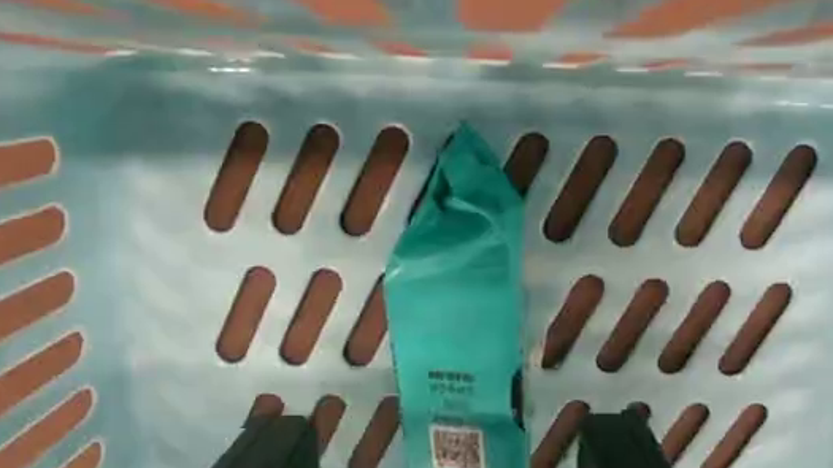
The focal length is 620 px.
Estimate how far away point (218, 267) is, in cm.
20.2
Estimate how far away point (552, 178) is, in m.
0.198
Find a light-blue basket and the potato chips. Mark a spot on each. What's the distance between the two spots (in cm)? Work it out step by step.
Light-blue basket: at (137, 243), depth ≈ 19.8 cm
Potato chips: at (456, 354), depth ≈ 16.3 cm
Gap in the image plane ≈ 11.0 cm
Depth gap = 19.8 - 16.3 = 3.5 cm
Distance = √(gap in the image plane² + depth gap²) = √(11.0² + 3.5²) = 11.5 cm
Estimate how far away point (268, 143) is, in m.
0.192
